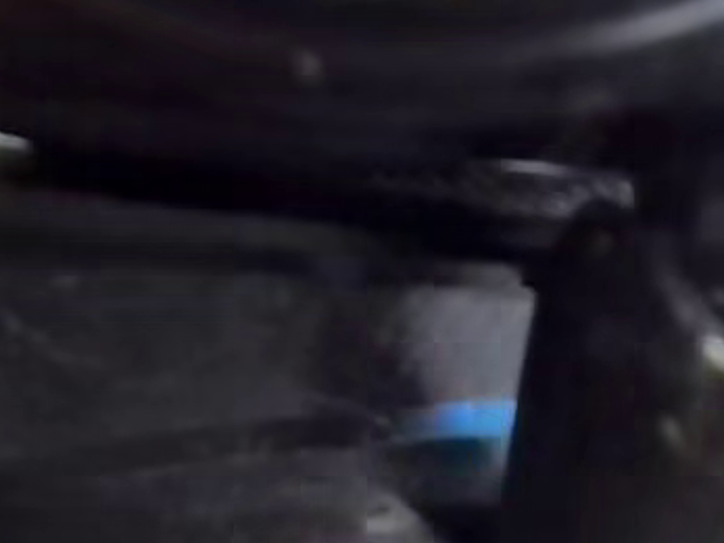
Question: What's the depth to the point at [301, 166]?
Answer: Looks like 63 mm.

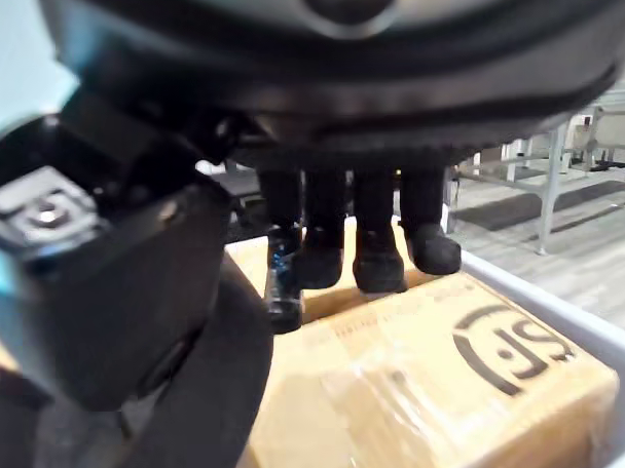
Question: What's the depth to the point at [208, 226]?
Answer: Looks like 61 mm.

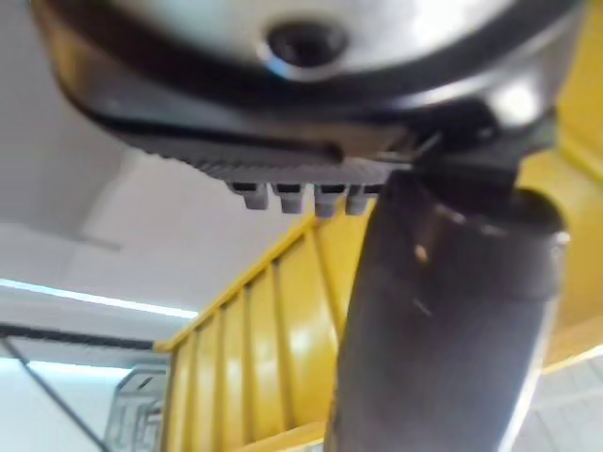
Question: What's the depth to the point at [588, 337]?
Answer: Looks like 115 mm.

